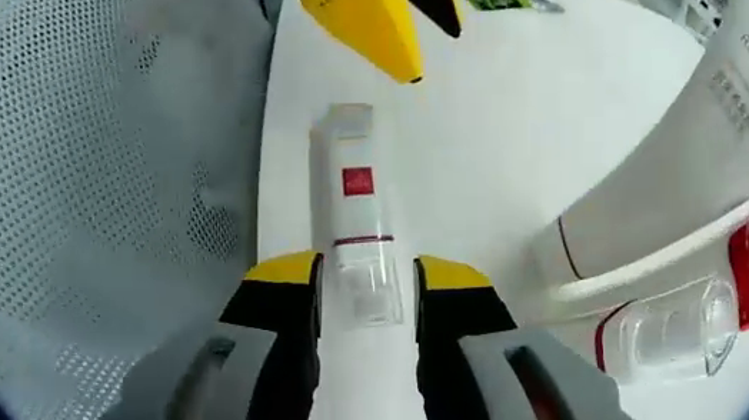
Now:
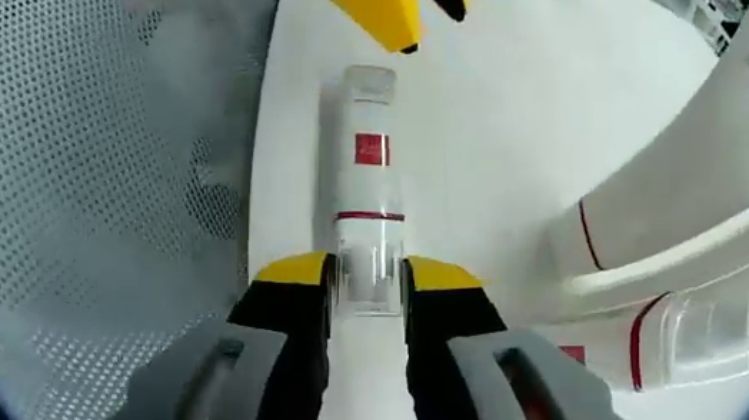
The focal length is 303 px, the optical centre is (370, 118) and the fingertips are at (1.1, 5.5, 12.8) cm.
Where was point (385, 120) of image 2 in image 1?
[370, 152]
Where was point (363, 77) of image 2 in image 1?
[347, 115]
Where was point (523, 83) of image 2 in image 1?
[509, 104]
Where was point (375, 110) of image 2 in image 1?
[360, 145]
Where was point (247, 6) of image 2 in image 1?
[244, 39]
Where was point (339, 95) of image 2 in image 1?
[325, 132]
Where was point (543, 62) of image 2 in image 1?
[529, 81]
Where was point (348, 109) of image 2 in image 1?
[334, 146]
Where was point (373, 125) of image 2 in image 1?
[359, 158]
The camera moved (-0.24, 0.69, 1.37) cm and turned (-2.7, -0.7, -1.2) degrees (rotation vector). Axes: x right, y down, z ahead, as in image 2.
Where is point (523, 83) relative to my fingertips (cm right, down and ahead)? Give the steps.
In image 1: (509, 104)
Lens distortion: too large to triangulate
Estimated depth ≈ 20.5 cm
Right of the camera ≈ 11.5 cm
Down from the camera ≈ -2.6 cm
Offset = (right, down, depth) − fingertips = (11.5, -2.6, 20.5) − (1.1, 5.5, 12.8) = (10.4, -8.1, 7.7) cm
Would the fingertips close on that exact spot? no
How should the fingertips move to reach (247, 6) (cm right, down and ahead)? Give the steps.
In image 1: (244, 39)
Lens distortion: too large to triangulate
Estimated depth ≈ 20.7 cm
Right of the camera ≈ -9.4 cm
Down from the camera ≈ -8.6 cm
Offset = (right, down, depth) − fingertips = (-9.4, -8.6, 20.7) − (1.1, 5.5, 12.8) = (-10.5, -14.1, 7.9) cm
Would the fingertips close on that exact spot? no
